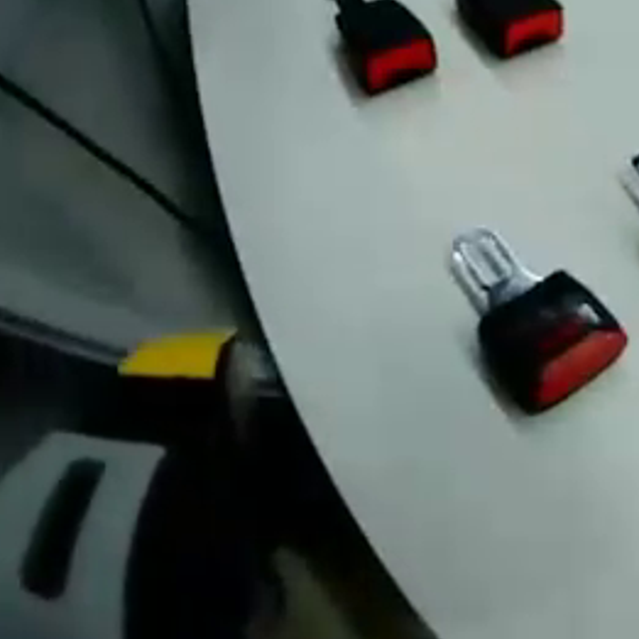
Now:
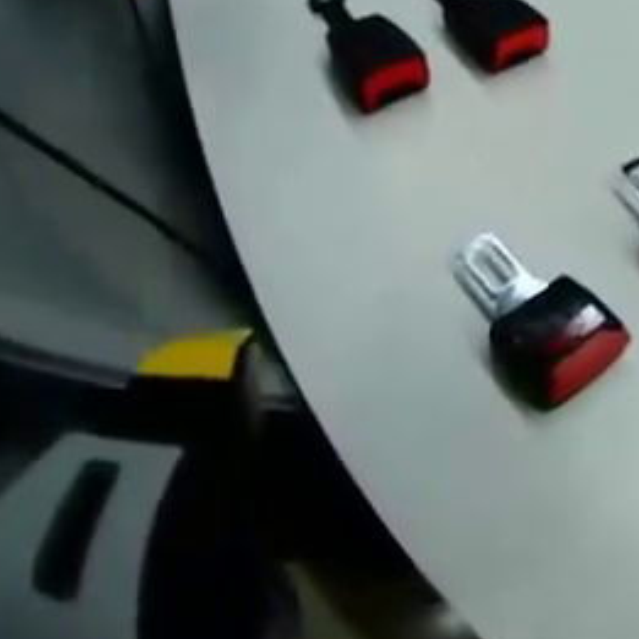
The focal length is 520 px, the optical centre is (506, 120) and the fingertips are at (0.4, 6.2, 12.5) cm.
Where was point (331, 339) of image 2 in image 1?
[318, 327]
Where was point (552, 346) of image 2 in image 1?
[543, 346]
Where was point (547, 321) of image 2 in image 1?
[539, 319]
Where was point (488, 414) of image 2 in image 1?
[475, 416]
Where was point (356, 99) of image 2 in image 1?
[361, 81]
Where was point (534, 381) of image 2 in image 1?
[522, 382]
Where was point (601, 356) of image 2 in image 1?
[594, 358]
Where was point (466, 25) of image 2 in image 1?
[478, 10]
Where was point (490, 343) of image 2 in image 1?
[480, 340]
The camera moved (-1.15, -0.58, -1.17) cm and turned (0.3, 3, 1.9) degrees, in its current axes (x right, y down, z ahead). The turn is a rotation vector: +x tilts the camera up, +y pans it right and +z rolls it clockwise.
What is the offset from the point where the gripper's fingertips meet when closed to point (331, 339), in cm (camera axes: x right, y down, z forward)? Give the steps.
In image 1: (318, 327)
Lens distortion: large, but it has little effect on this depth
With the camera's turn undone = (318, 327) rotated by (-0.3, -3, -1.9) degrees = (293, 341)
Disparity in x = 293 - 331 = -38 px
Pixels from centre = 293 - 506 = -213 px
Depth = (focal length × move right - pixels from centre × move ahead) / disparity = (520 × (-1.15) - (-213) × (-1.17)) / (-38) = (-598 - 249.21) / (-38) = -847.21 / (-38) = 22.3 cm
Right of the camera ≈ -8.4 cm
Down from the camera ≈ 10.5 cm
From the fingertips = (right, down, depth) - fingertips = (-8.4, 10.5, 22.3) - (0.4, 6.2, 12.5) = (-8.8, 4.3, 9.8) cm
If I closed now, would that point be between the fingertips? no
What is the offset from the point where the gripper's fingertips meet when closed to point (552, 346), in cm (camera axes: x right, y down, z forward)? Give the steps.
In image 1: (543, 346)
Lens distortion: large, but it has little effect on this depth
With the camera's turn undone = (543, 346) rotated by (-0.3, -3, -1.9) degrees = (523, 348)
Disparity in x = 523 - 552 = -29 px
Pixels from centre = 523 - 506 = 17 px
Depth = (focal length × move right - pixels from centre × move ahead) / disparity = (520 × (-1.15) - 17 × (-1.17)) / (-29) = (-598 - (-19.89)) / (-29) = -578.11 / (-29) = 19.9 cm
Right of the camera ≈ 1.9 cm
Down from the camera ≈ 9.3 cm
From the fingertips = (right, down, depth) - fingertips = (1.9, 9.3, 19.9) - (0.4, 6.2, 12.5) = (1.5, 3.1, 7.4) cm
If I closed now, would that point be between the fingertips? no
